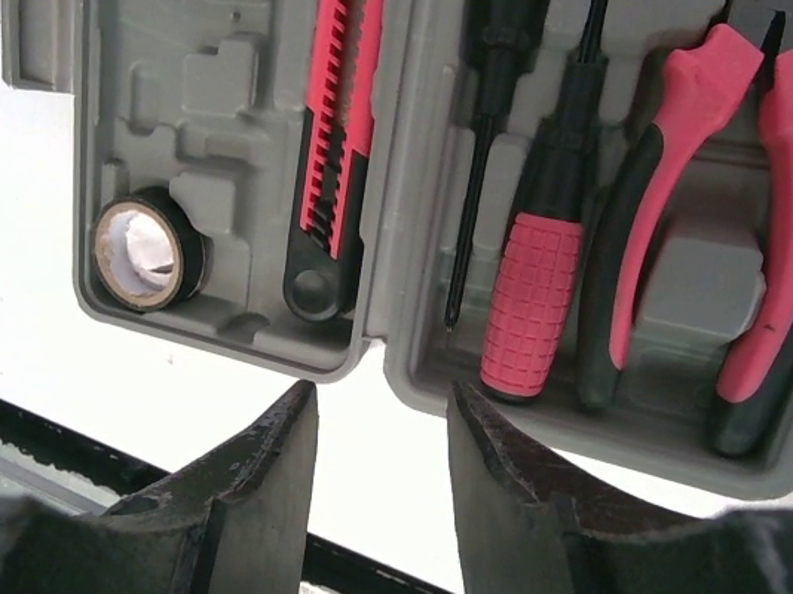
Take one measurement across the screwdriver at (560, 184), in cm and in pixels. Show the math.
True span ≈ 1.8 cm
Edge pixels: (522, 176), (586, 190)
Span in pixels = √((586 - 522)² + (190 - 176)²) = 66 px
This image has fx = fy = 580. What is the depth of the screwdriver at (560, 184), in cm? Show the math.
Distance from the camera = focal length · true span / span in pixels = 580 · 1.8 / 66 = 15.8 cm
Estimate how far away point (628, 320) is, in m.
0.161
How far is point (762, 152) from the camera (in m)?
0.154
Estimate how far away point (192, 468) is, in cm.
9.0
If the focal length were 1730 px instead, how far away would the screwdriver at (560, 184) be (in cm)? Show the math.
Distance from the camera = focal length · true span / span in pixels = 1730 · 1.8 / 66 = 47.2 cm
